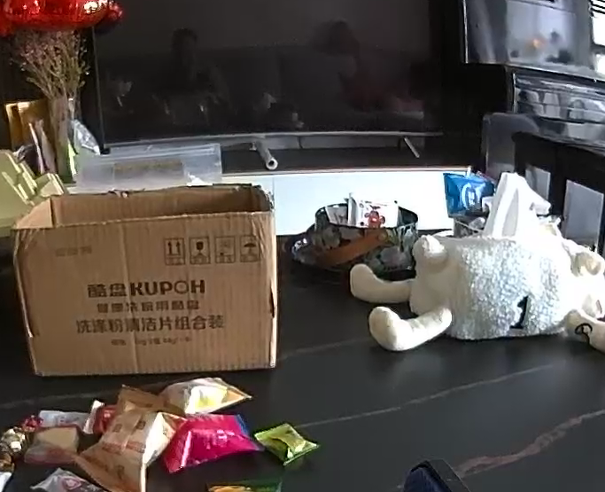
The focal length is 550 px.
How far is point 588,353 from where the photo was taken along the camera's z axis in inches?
22.10

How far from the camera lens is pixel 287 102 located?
6.250ft

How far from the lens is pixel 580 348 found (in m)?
0.572

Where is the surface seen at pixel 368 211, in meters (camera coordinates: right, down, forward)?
(0.091, -0.047, 0.747)

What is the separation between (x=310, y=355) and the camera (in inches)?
21.32

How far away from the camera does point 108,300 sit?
45.4cm

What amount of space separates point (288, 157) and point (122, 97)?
0.609 metres

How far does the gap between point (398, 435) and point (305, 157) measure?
4.937ft

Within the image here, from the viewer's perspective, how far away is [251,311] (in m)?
0.482

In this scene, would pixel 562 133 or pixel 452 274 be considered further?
pixel 562 133

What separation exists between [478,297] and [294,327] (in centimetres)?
20.5

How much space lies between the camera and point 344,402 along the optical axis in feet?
1.532

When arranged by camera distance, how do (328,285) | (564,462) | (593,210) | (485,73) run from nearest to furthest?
(564,462) → (328,285) → (485,73) → (593,210)

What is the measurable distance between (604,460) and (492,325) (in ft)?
0.689

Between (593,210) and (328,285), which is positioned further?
(593,210)

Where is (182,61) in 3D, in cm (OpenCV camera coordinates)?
(-39.1, -64.4, 178.7)

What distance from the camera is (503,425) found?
0.437m

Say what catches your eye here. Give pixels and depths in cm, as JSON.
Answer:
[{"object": "box", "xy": [148, 283], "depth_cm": 45.6}]
